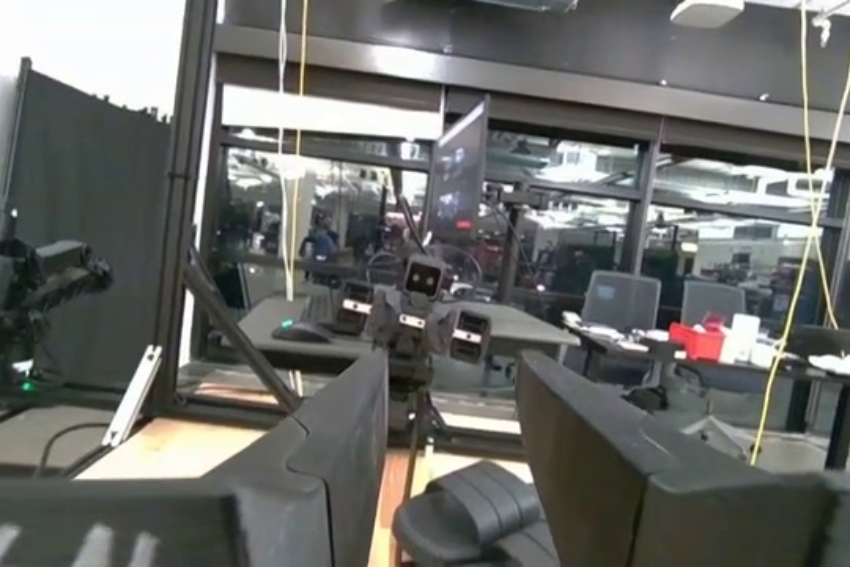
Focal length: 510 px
**Question:** how far till the fingertips are even with the black slide seen at column 473, row 512
Reply in plain English.
**Answer:** Looking down the gripper's axis, the fingertips are behind the black slide seen at column 473, row 512 by 0.238 metres.

**Question:** Looking at this frame, should the TCP go left to align with the black slide seen at column 473, row 512?
**Answer:** no

